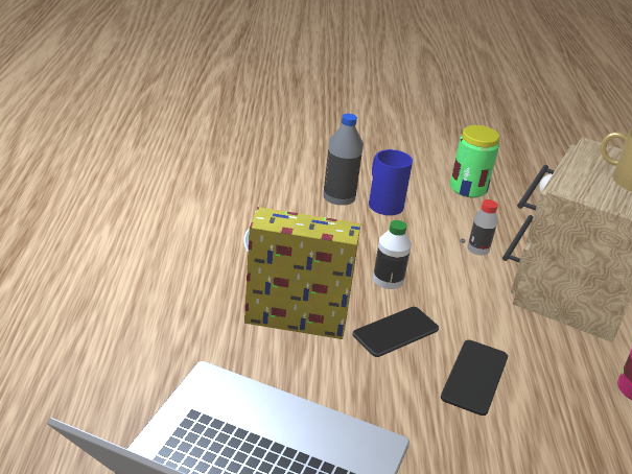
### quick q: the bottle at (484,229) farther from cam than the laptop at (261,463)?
Yes

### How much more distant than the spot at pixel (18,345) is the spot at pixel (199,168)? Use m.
About 0.50 m

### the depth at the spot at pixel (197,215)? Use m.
About 1.58 m

